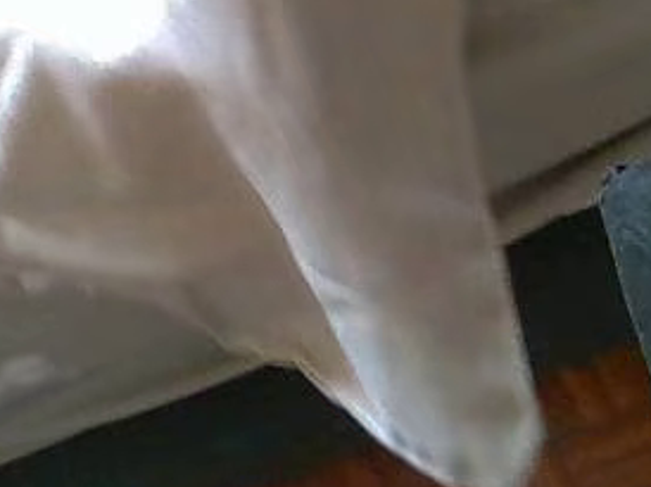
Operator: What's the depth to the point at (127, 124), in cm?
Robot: 19.0
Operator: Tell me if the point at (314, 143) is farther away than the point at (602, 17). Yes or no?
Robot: No
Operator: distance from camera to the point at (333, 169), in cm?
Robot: 18.7
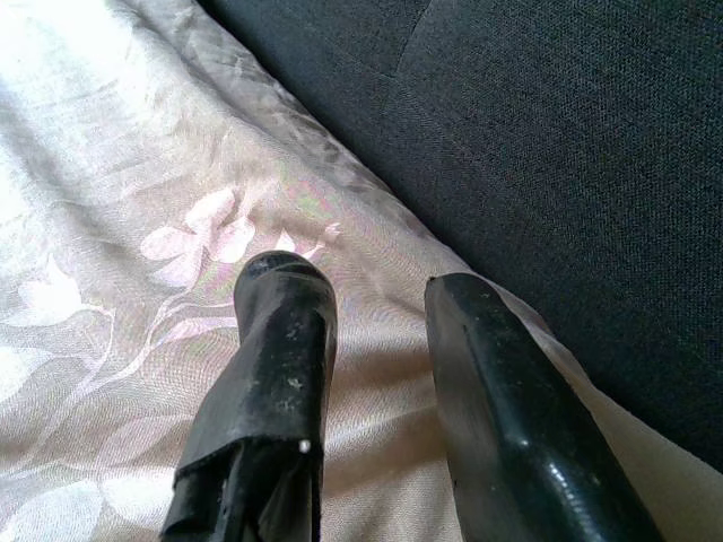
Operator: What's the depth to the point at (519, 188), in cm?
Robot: 21.4
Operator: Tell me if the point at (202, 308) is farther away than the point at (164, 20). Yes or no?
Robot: No
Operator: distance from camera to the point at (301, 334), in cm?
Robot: 6.6
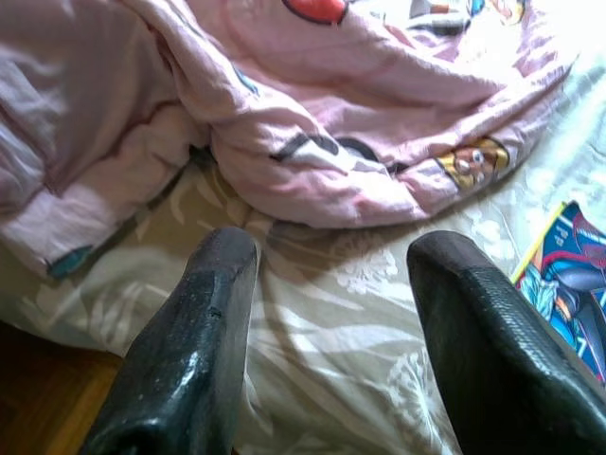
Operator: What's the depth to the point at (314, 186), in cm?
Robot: 29.4
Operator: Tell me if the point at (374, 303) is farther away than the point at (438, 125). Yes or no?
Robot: No
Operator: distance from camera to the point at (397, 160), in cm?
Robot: 35.4
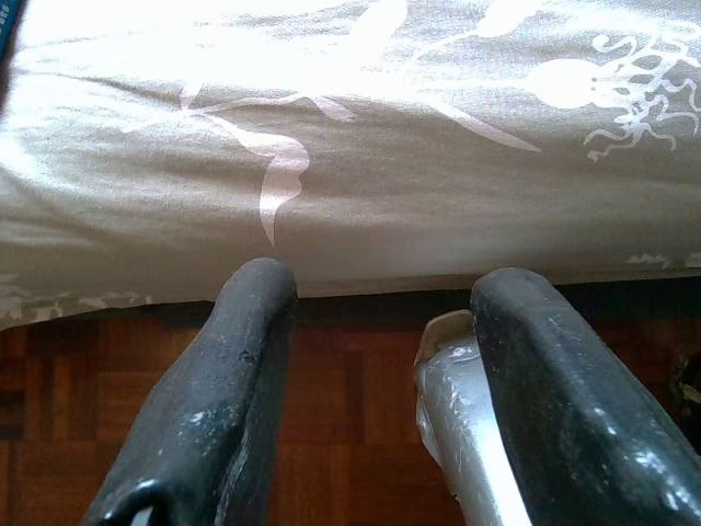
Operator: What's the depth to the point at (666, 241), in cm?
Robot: 21.5
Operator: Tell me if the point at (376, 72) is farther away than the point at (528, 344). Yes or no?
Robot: Yes
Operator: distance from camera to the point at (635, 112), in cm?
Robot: 18.3
